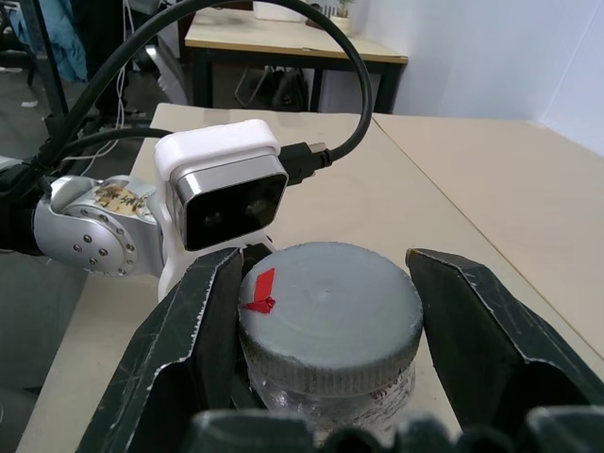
1. Set the gripper width for the lid: how wide is it? No need to be exact.
42 mm
2. From where this photo was taken, how far away is the lid? No need to be exact.
88 mm
